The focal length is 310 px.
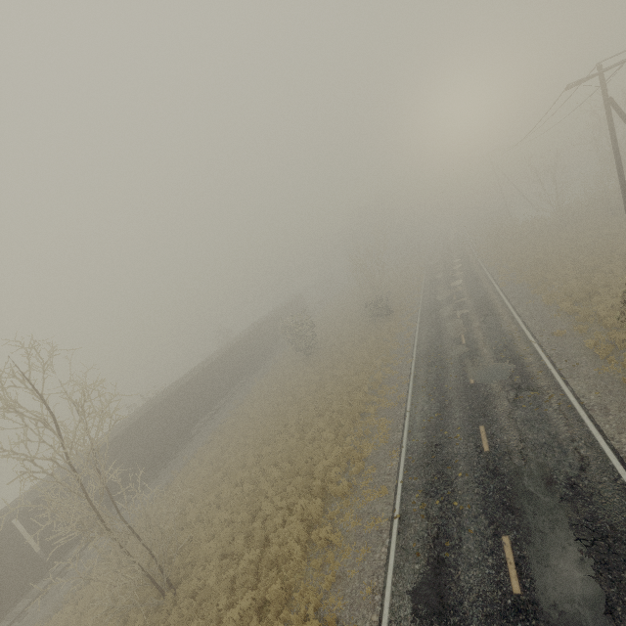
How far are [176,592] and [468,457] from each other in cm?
1380

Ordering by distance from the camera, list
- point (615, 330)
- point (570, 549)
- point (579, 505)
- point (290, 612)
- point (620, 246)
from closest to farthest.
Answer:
point (570, 549), point (579, 505), point (290, 612), point (615, 330), point (620, 246)

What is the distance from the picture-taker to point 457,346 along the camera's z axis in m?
21.6

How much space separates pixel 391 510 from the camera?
40.8 ft

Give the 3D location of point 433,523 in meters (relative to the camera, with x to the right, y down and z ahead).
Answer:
(4.21, 7.34, 10.91)

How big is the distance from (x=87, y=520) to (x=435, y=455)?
14923 millimetres

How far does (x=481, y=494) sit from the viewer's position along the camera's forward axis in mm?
11008

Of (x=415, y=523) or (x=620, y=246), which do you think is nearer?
(x=415, y=523)

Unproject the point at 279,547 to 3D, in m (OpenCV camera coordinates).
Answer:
(-1.46, 10.13, 13.53)

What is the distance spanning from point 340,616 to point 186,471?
59.5 feet

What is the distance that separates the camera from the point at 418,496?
12242 mm

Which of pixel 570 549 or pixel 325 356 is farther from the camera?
pixel 325 356

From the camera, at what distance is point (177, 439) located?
26.6m

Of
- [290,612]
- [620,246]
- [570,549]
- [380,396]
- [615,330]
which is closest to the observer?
[570,549]

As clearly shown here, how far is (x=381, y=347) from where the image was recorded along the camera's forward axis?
27.9 metres

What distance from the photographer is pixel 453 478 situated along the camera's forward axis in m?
12.1

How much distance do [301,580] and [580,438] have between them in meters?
11.4

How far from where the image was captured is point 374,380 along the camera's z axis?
23.4 m

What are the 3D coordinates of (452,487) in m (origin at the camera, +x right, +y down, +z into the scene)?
(5.26, 6.59, 11.82)

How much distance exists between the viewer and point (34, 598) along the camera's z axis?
1723 centimetres

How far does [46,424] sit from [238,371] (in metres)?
26.7

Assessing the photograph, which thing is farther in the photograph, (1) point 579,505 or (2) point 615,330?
(2) point 615,330
